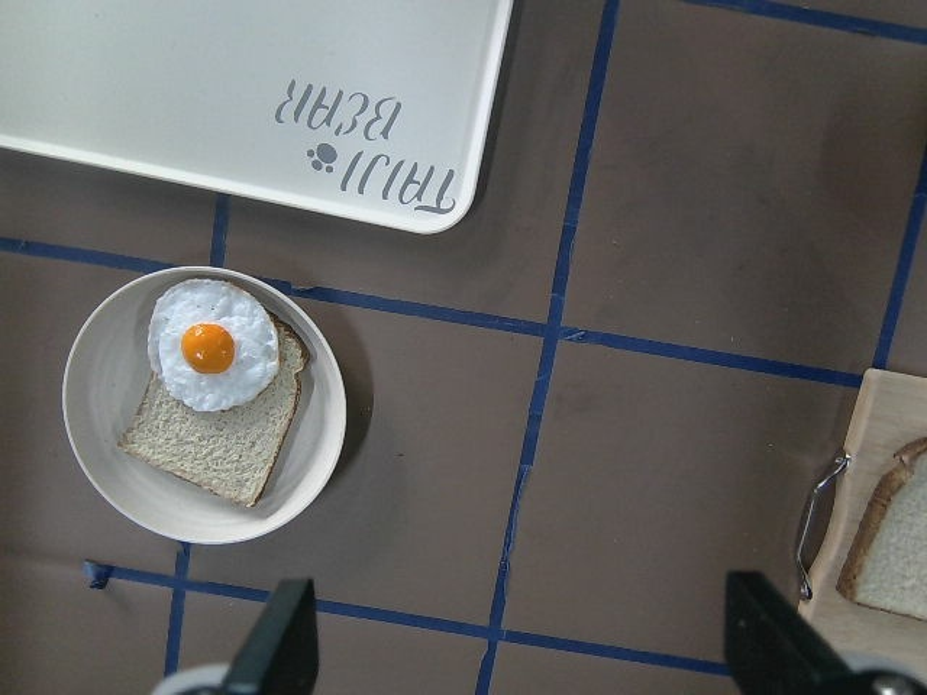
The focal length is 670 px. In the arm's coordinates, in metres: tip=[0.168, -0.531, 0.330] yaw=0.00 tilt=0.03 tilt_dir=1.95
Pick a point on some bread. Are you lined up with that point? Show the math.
Bread: pixel (891, 535)
Where the gripper would land: (489, 389)
Offset right in the image ~ 0.281 m
Offset up in the image ~ -0.108 m
Image right, in the arm's axes = (cos(yaw), sin(yaw)) = (cos(0.00), sin(0.00)) = (1.000, 0.000)
Image up, in the arm's axes = (-sin(yaw), cos(yaw)) = (0.000, 1.000)
Move = offset right * image right + offset up * image up = 0.281 * (1.000, 0.000) + (-0.108) * (0.000, 1.000) = (0.281, -0.108) m
Goal = tip + move = (0.168, -0.531) + (0.281, -0.108) = (0.449, -0.639) m
Distance to move = sqrt(0.281**2 + (-0.108)**2) = 0.301 m
Lined up (within 0.02 m)? 0.301 >= 0.02, so no
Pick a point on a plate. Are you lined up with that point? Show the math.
Plate: pixel (102, 435)
Where the gripper would land: (489, 389)
Offset right in the image ~ -0.279 m
Offset up in the image ~ -0.025 m
Image right, in the arm's axes = (cos(yaw), sin(yaw)) = (cos(0.00), sin(0.00)) = (1.000, 0.000)
Image up, in the arm's axes = (-sin(yaw), cos(yaw)) = (0.000, 1.000)
Move = offset right * image right + offset up * image up = -0.279 * (1.000, 0.000) + (-0.025) * (0.000, 1.000) = (-0.279, -0.025) m
Goal = tip + move = (0.168, -0.531) + (-0.279, -0.025) = (-0.111, -0.556) m
Distance to move = sqrt((-0.279)**2 + (-0.025)**2) = 0.280 m
Lined up (within 0.02 m)? 0.280 >= 0.02, so no
